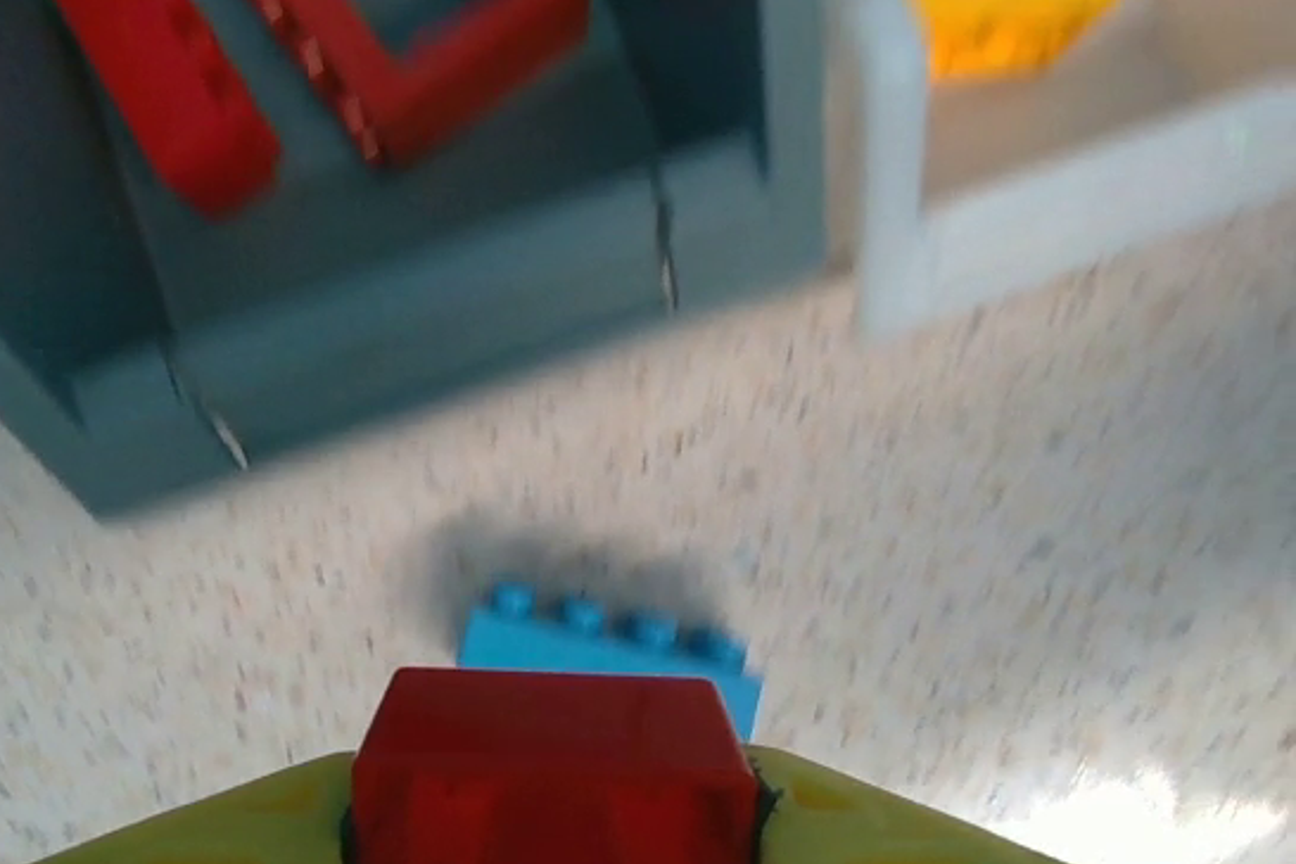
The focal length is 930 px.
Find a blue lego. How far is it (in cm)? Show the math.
Position in the image: (615, 642)
Edge pixels: (469, 616), (761, 692)
Span in pixels = sqrt((761 - 469)^2 + (692 - 616)^2) = 302 px
Physical span: about 6.5 cm
Depth = focal length * physical span / span in pixels = 930 * 6.5 / 302 = 20.0 cm
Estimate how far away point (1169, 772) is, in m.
0.22
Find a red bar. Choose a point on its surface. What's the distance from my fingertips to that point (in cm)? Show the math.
Where the fingertips would meet: at (548, 801), depth: about 9.3 cm
Red bar: at (150, 48), depth: about 19.8 cm
Ahead = object depth - fingertip depth = 19.8 - 9.3 = 10.5 cm
Right of the fingertips: about -8.4 cm
Down from the fingertips: about -12.3 cm
Total distance = sqrt(ahead^2 + right^2 + down^2) = sqrt(10.5^2 + (-8.4)^2 + (-12.3)^2) = 18.2 cm
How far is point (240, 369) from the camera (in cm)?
16.9
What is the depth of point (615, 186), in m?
0.17
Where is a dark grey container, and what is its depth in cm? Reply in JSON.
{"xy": [490, 297], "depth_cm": 17.1}
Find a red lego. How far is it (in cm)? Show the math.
Position in the image: (547, 772)
Edge pixels: (354, 850), (756, 850)
Span in pixels = 756 - 354 = 402 px
Physical span: about 3.0 cm
Depth = focal length * physical span / span in pixels = 930 * 3.0 / 402 = 6.9 cm
